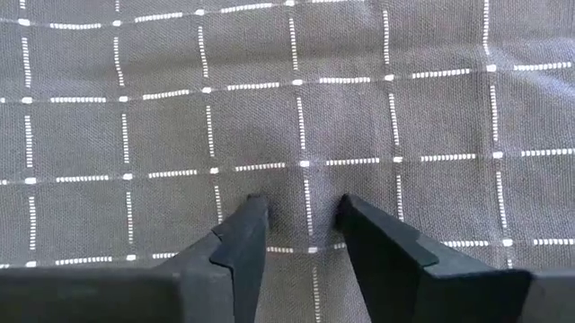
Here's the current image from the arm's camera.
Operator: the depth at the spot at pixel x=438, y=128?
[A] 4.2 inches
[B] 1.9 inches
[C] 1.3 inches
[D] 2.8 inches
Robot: [A]
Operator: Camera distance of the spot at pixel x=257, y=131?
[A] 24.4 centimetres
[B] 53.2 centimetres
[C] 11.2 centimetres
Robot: [C]
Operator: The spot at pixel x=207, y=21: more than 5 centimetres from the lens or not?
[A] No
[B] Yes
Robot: [B]
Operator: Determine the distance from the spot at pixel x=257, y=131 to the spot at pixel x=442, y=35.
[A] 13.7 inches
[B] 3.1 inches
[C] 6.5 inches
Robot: [B]
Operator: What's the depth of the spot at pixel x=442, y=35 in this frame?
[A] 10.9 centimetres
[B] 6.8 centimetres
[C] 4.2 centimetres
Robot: [A]
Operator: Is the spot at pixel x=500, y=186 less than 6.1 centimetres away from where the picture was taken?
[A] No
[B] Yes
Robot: [A]
